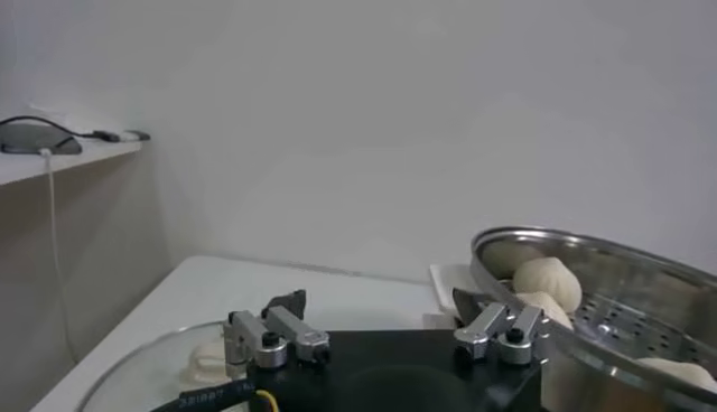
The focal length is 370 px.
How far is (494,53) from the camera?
2.064 ft

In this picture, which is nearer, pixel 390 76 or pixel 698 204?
pixel 390 76

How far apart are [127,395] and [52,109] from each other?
55.9cm

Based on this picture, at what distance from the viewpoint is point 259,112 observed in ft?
2.167

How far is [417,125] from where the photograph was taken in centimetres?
66.6

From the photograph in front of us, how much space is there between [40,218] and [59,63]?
0.302 meters

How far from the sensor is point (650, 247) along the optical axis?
2.455 feet

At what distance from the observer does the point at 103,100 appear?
65.5 centimetres

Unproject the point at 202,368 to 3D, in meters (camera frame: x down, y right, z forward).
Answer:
(0.185, -0.186, 0.425)

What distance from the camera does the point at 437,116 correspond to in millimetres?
661

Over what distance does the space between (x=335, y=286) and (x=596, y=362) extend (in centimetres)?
50.1

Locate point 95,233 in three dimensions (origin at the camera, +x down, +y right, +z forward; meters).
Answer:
(0.048, -0.531, 0.727)

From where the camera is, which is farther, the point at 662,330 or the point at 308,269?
the point at 308,269

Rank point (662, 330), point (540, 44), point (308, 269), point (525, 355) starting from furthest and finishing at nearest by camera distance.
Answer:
1. point (308, 269)
2. point (540, 44)
3. point (662, 330)
4. point (525, 355)

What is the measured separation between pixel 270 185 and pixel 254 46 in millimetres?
245

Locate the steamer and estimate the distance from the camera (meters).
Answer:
(605, 262), 0.460 meters

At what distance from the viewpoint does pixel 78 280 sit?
0.755 m

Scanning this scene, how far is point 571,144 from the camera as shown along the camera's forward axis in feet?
2.225
